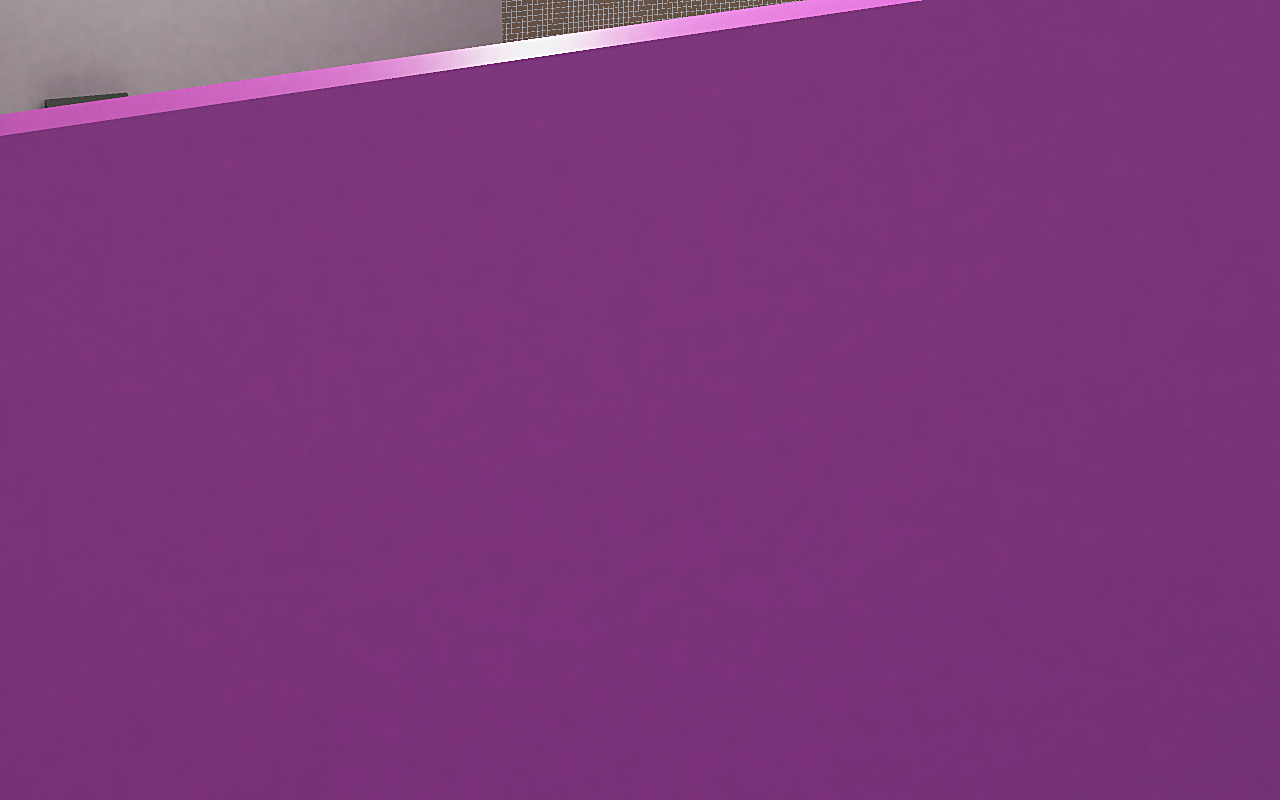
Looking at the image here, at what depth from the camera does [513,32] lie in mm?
4831

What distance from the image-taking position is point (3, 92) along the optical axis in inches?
51.95

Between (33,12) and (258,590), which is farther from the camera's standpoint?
(33,12)

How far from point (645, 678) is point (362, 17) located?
0.768 meters

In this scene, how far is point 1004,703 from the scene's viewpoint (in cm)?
87.6

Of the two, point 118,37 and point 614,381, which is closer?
point 614,381

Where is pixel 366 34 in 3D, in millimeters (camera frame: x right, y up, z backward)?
(-195, 260, -1395)

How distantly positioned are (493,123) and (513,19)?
4.286 m

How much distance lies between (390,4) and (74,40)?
0.720 feet

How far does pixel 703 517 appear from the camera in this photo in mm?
736

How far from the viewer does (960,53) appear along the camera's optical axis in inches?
28.30

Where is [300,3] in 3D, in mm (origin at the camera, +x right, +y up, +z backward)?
(-237, 277, -1369)

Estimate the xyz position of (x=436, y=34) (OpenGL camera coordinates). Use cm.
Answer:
(-14.7, 26.4, -141.4)

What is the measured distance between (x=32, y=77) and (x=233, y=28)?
0.139 meters

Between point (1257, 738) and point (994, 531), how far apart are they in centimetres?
26.3

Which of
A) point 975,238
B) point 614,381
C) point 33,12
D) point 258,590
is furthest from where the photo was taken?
point 33,12

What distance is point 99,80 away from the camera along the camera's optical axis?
4.395 ft

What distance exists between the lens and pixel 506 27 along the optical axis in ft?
15.807

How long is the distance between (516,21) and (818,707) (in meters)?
4.167

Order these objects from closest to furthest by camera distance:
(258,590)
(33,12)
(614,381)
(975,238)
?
(258,590)
(614,381)
(975,238)
(33,12)

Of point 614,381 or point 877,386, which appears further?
point 877,386

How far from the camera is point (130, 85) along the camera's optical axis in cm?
134.9

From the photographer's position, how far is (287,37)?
4.512ft
